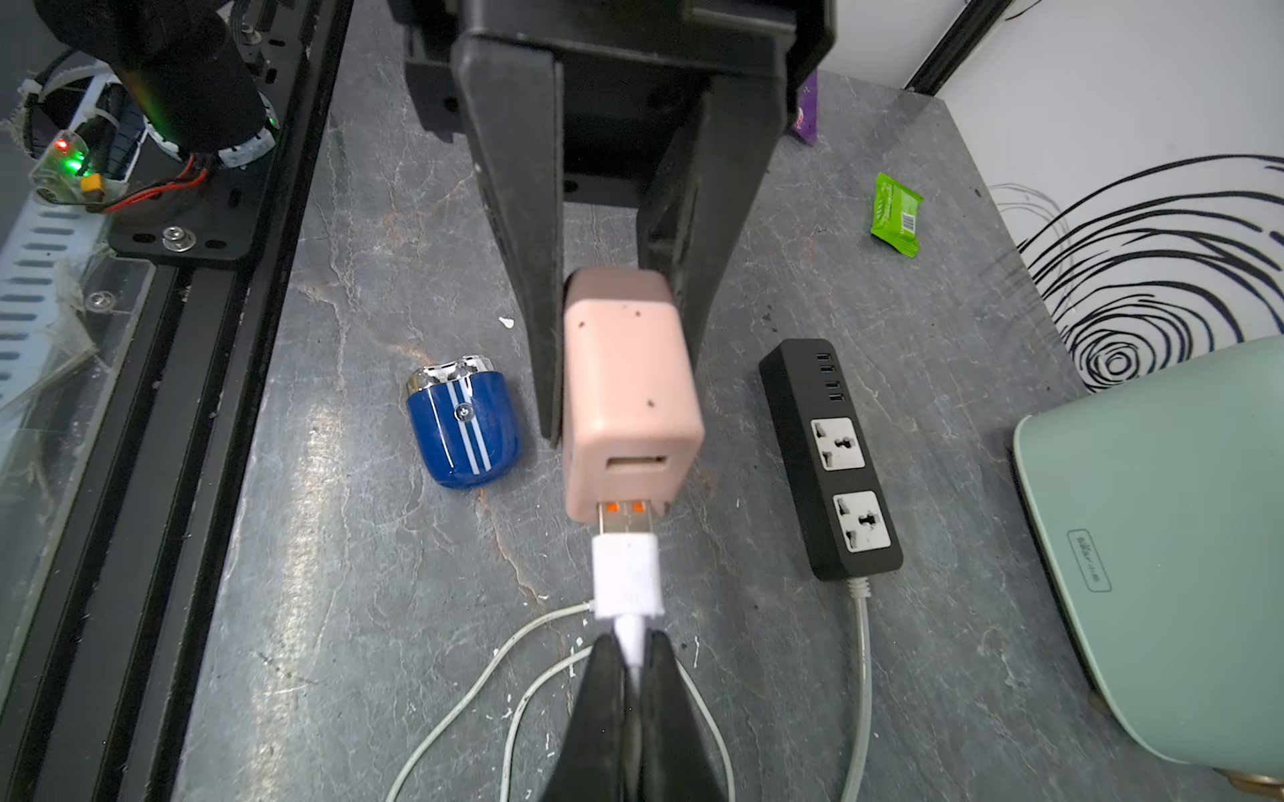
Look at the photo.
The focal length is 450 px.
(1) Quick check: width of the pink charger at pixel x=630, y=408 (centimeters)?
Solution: Roughly 2.6 cm
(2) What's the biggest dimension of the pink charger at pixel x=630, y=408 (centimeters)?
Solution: Roughly 4.8 cm
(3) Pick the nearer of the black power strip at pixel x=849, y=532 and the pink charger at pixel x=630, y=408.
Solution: The pink charger
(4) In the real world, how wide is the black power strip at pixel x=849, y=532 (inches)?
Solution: Roughly 2.2 in
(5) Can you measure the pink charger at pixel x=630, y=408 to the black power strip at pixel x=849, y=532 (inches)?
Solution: Roughly 10.4 in
